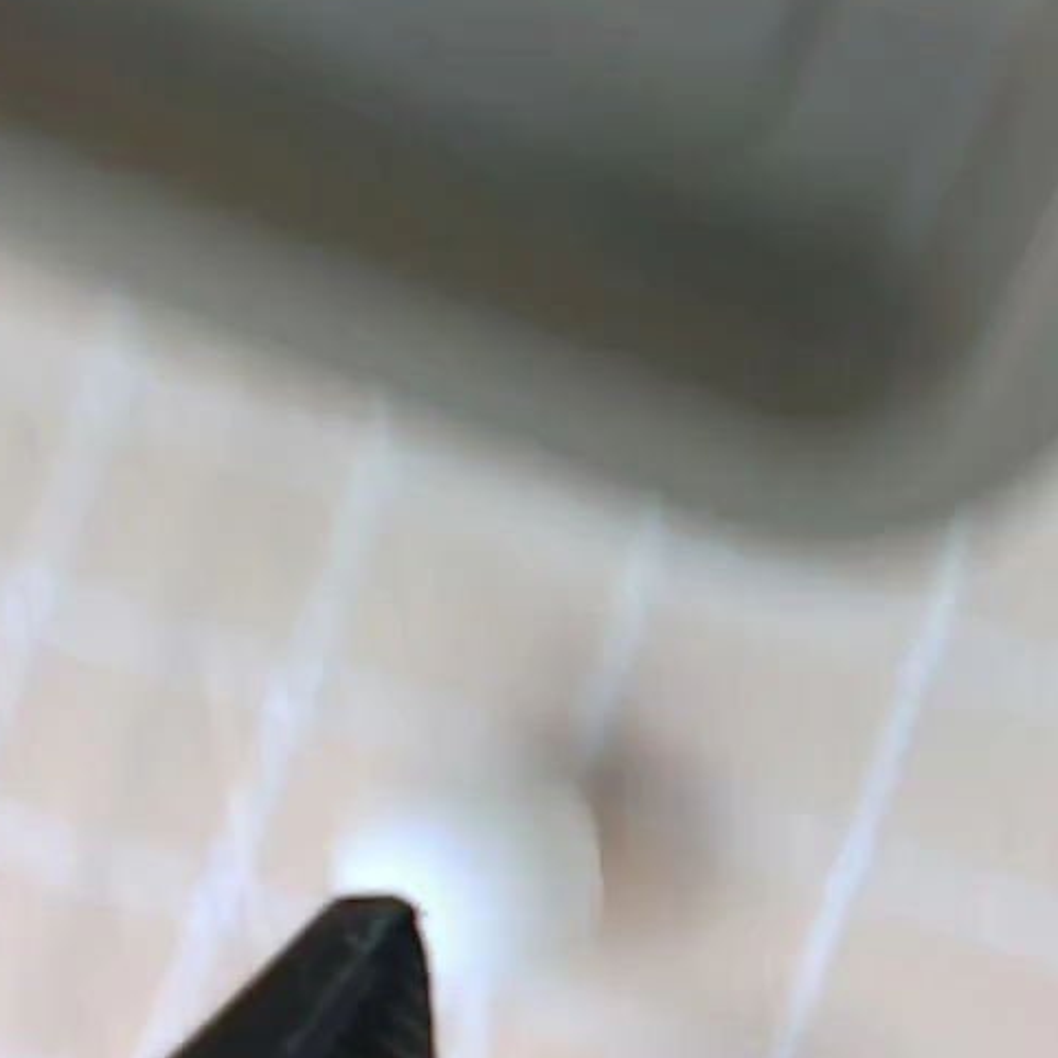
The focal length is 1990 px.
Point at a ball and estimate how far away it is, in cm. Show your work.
Position in the image: (475, 850)
Edge pixels: (451, 782), (489, 991)
Size in the image = sqrt((489 - 451)**2 + (991 - 782)**2) = 212 px
True size ~ 3.4 cm
Distance from the camera = focal length * true size / size in the image = 1990 * 3.4 / 212 = 31.9 cm
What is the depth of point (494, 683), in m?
0.32
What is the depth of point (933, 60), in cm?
31.6
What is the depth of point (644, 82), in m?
0.32
